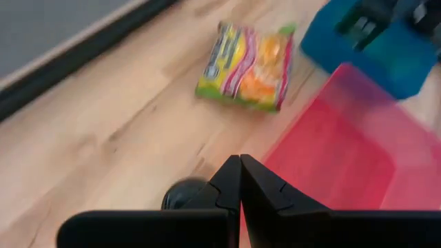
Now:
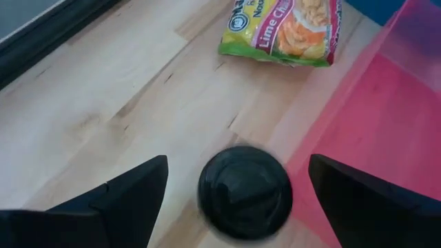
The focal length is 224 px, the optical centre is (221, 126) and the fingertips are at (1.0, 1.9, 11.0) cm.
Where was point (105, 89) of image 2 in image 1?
[101, 117]
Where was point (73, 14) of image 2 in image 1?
[80, 52]
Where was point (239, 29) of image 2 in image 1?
[211, 77]
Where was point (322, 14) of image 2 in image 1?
[276, 70]
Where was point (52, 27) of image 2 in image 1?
[62, 63]
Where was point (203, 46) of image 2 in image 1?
[184, 85]
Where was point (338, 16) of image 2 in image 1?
[288, 73]
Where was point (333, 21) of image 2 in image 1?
[284, 76]
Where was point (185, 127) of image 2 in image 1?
[163, 152]
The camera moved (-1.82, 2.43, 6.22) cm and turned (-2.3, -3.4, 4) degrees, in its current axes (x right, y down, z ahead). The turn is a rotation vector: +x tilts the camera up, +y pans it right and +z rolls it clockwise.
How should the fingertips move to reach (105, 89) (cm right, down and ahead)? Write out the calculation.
In image 1: (101, 117)
Lens distortion: small
With the camera's turn undone = (101, 117) rotated by (2.3, 3.4, -4) degrees = (117, 116)
Disparity in y = 116 − 89 = 27 px
Pixels from centre = 116 − 126 = -10 px
Depth = (focal length × move down − pixels from centre × move ahead) ÷ disparity = (224 × 2.43 − (-10) × 6.22) ÷ 27 = (544.32 − (-62.2)) ÷ 27 = 606.52 ÷ 27 = 22.5 cm
Right of the camera ≈ -11.9 cm
Down from the camera ≈ -3.7 cm
Offset = (right, down, depth) − fingertips = (-11.9, -3.7, 22.5) − (1.0, 1.9, 11.0) = (-12.9, -5.6, 11.5) cm
Between the fingers? no
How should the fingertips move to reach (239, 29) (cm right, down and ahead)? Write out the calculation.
In image 1: (211, 77)
Lens distortion: small
With the camera's turn undone = (211, 77) rotated by (2.3, 3.4, -4) degrees = (221, 68)
Disparity in y = 68 − 29 = 39 px
Pixels from centre = 68 − 126 = -58 px
Depth = (focal length × move down − pixels from centre × move ahead) ÷ disparity = (224 × 2.43 − (-58) × 6.22) ÷ 39 = (544.32 − (-360.76)) ÷ 39 = 905.08 ÷ 39 = 23.2 cm
Right of the camera = (x − centre x) × depth ÷ focal length = (239 − 221) × 23.2 ÷ 224 = 1.9 cm
Down from the camera = (y − centre y) × depth ÷ focal length = (29 − 126) × 23.2 ÷ 224 = -10.0 cm
Offset = (right, down, depth) − fingertips = (1.9, -10.0, 23.2) − (1.0, 1.9, 11.0) = (0.9, -11.9, 12.2) cm
Between the fingers? no
